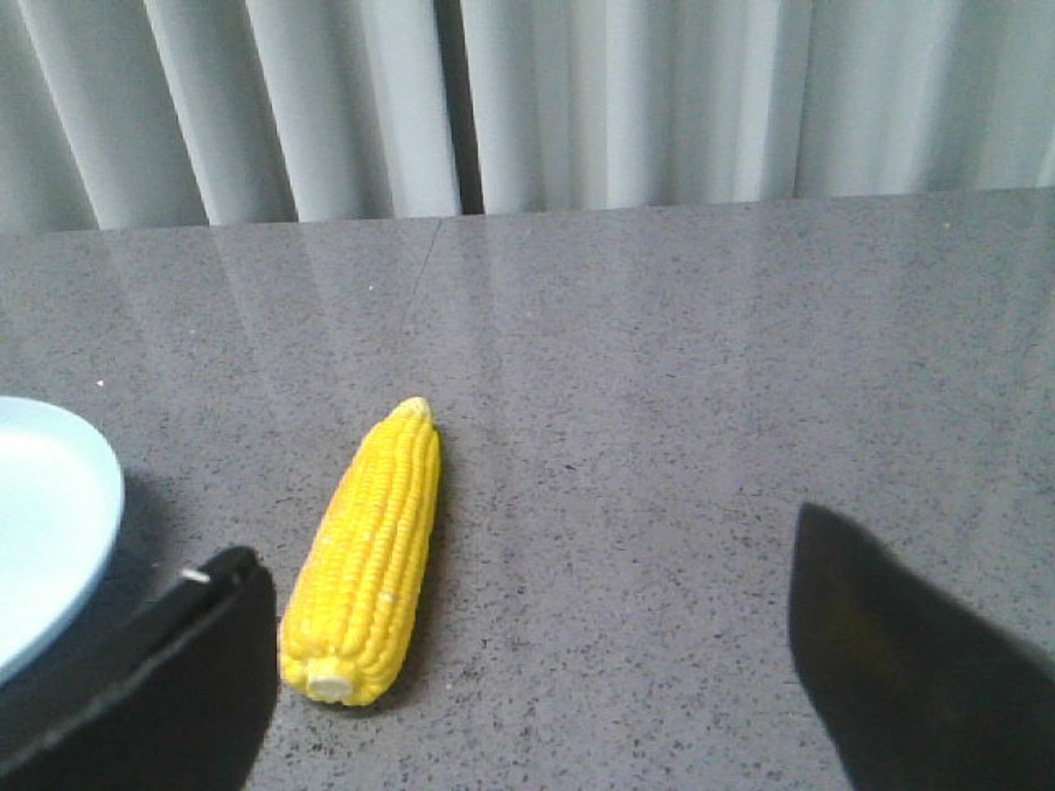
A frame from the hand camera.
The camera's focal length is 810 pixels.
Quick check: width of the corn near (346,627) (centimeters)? 4.8 centimeters or so.
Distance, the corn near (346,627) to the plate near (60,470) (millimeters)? Estimated: 242 millimeters.
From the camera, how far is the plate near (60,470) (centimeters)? Close to 45.1 centimeters.
